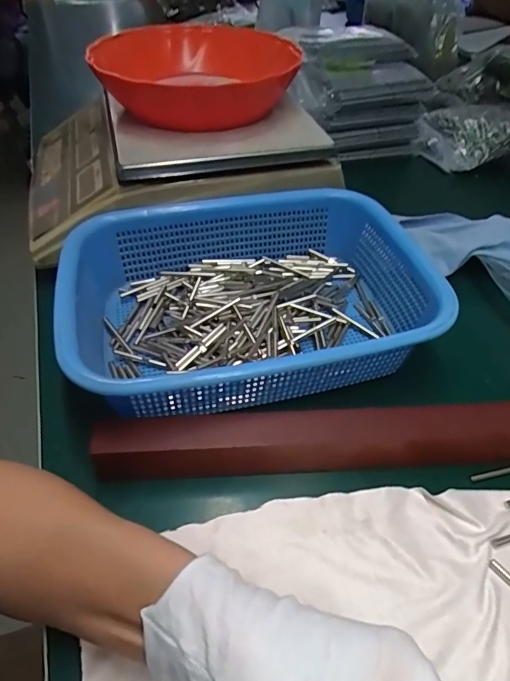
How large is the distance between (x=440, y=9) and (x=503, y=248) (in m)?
0.568

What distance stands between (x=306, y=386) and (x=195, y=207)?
19.5 cm

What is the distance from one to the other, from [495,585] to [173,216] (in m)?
0.359

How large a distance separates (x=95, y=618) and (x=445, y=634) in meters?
0.184

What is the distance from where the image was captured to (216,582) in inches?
6.94

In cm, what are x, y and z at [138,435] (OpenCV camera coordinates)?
(-7.3, 6.0, 26.8)

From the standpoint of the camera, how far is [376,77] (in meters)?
0.559

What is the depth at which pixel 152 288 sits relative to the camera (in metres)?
0.399

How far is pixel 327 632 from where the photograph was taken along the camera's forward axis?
162mm

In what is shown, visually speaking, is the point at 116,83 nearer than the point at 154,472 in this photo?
No

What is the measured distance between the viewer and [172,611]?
0.170 m

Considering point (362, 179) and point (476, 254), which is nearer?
point (476, 254)

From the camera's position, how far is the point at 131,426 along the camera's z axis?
27.4 centimetres

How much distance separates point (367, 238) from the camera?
41.0 centimetres

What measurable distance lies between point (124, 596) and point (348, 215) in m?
0.360

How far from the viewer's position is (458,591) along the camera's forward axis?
246mm

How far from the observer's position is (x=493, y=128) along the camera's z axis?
57.8 cm

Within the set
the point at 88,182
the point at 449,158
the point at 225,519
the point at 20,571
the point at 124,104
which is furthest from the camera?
the point at 449,158

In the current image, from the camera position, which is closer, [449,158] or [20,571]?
[20,571]

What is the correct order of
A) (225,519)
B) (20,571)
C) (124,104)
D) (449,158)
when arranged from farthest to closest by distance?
1. (449,158)
2. (124,104)
3. (225,519)
4. (20,571)

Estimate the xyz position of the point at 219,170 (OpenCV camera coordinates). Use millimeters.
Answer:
(-32, -151, 381)

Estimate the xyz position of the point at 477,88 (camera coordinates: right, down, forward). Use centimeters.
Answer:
(34.8, -39.4, 66.8)

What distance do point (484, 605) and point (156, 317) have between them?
30.8 centimetres
